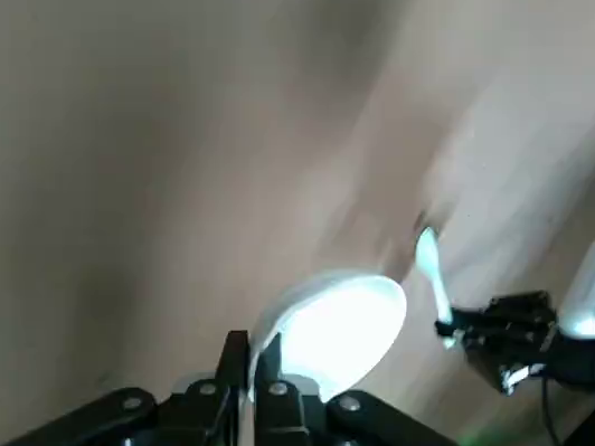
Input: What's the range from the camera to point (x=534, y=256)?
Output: Approximately 25.2 in.
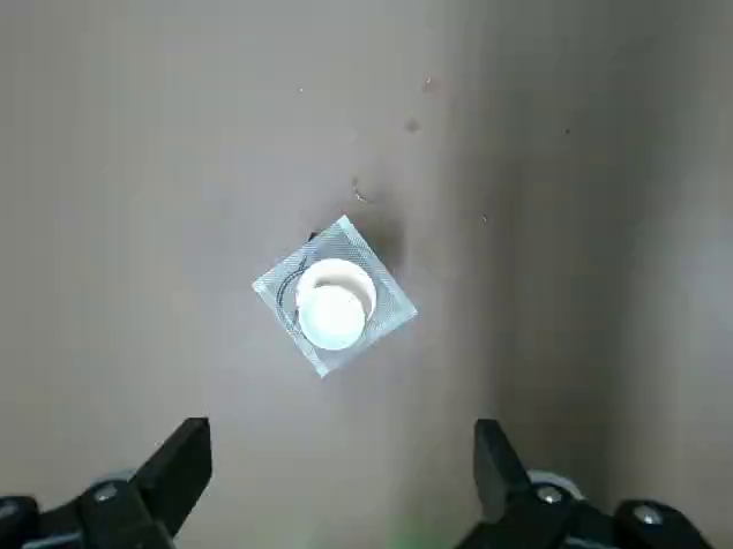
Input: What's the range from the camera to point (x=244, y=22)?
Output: Approximately 21.4 in.
